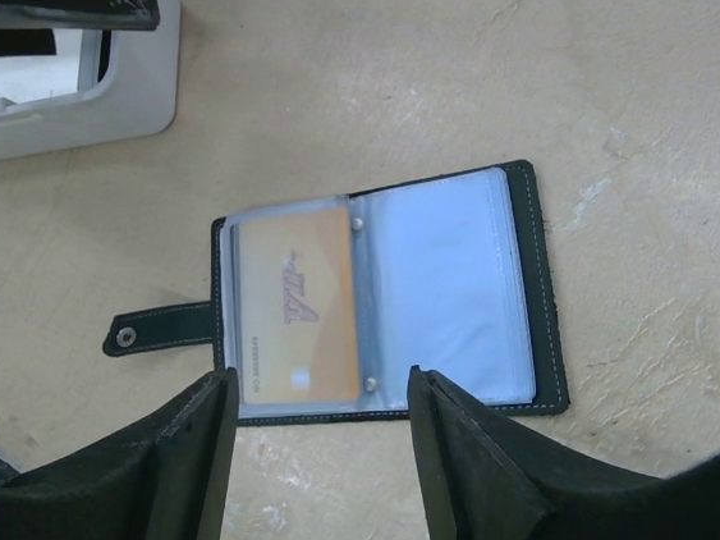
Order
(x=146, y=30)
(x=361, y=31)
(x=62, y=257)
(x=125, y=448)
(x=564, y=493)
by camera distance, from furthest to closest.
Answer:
(x=62, y=257)
(x=361, y=31)
(x=146, y=30)
(x=125, y=448)
(x=564, y=493)

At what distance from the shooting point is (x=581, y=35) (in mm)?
244

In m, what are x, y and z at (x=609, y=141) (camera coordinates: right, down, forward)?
(0.103, -0.053, 0.234)

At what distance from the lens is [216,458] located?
123 millimetres

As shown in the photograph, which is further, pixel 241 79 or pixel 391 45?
pixel 241 79

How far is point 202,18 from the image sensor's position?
1.019 feet

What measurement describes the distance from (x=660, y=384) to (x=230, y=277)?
187mm

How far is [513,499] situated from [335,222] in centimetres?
18.6

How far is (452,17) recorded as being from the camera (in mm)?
264

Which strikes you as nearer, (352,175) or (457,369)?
(457,369)

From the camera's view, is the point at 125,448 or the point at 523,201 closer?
the point at 125,448

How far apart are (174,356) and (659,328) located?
222 millimetres

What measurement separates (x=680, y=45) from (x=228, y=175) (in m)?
0.214

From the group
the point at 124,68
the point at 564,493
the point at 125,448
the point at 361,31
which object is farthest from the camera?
the point at 361,31

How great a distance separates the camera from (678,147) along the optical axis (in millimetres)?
226

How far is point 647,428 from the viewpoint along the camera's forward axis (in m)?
0.215

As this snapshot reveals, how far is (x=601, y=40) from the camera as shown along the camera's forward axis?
0.791ft

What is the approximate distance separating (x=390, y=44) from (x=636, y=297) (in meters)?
0.161

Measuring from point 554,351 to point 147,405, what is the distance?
20.1cm

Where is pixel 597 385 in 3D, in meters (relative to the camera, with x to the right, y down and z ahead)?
(0.093, 0.045, 0.222)

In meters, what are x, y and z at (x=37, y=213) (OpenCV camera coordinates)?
(-0.198, -0.035, 0.329)

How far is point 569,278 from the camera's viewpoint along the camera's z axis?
0.231 metres

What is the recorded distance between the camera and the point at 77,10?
7.60 inches
